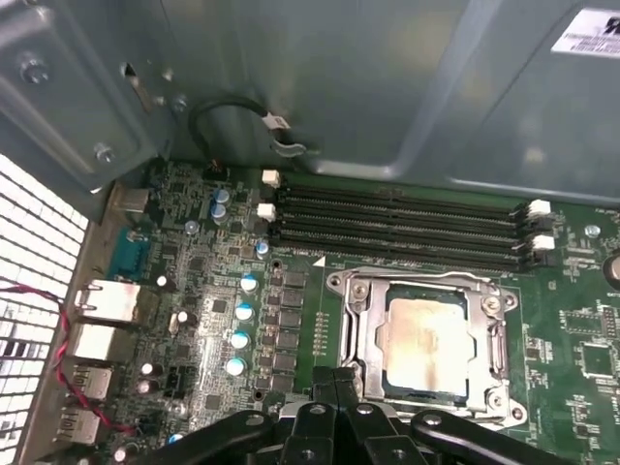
Could you estimate how far the spot at <545, 301> is from the camera? I need it in m. Just the number. -> 0.205
Say which is nearer to the lens: the cpu @ <423, 334> or the spot at <410, 77>. -> spot at <410, 77>
distance camera the motherboard @ <203, 291>
I need it in m. Just the number. -> 0.201
Tell which is farther away: the spot at <263, 296> or the spot at <36, 20>. -> spot at <263, 296>
